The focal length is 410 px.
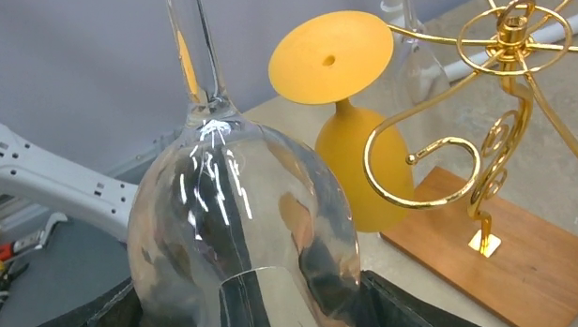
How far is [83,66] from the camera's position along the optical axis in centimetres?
64.1

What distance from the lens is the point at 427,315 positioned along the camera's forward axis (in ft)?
0.296

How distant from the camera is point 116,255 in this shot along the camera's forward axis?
65.2 cm

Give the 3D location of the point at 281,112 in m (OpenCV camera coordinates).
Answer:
(-0.016, -0.089, 0.732)

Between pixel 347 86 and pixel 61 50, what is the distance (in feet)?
1.820

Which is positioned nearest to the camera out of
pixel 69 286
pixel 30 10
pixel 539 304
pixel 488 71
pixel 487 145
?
pixel 488 71

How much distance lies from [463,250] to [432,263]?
38mm

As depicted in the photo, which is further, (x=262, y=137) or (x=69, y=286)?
(x=69, y=286)

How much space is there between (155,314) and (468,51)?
682mm

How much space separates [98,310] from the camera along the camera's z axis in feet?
0.292

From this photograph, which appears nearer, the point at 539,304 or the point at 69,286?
the point at 539,304

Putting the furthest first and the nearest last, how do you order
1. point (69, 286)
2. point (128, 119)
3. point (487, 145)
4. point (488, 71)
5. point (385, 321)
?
point (128, 119), point (69, 286), point (487, 145), point (488, 71), point (385, 321)

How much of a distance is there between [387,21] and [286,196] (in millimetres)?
486

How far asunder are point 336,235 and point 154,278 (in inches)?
1.95

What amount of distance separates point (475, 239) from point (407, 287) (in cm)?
9.6

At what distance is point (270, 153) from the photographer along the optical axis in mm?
104

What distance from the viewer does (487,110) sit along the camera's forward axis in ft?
1.966

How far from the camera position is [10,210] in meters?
0.812

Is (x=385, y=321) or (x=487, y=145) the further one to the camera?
(x=487, y=145)

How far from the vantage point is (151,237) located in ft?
0.318

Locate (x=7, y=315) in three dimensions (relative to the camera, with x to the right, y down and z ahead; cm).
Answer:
(-48.6, 26.1, 65.1)

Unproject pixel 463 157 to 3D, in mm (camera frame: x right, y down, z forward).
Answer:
(235, -7, 568)

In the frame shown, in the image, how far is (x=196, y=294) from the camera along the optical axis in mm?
98
